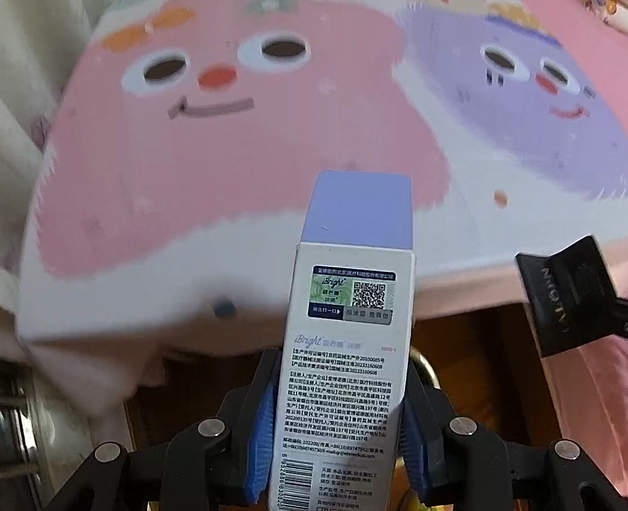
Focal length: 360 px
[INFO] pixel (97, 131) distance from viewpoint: 9.9 in
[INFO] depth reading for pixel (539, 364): 24.1 in
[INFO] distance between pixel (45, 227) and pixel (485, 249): 13.0 in
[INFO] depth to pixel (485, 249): 9.1 in
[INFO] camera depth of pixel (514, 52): 13.3 in
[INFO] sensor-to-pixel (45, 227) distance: 8.6 in
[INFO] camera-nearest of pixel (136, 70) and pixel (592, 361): pixel (136, 70)
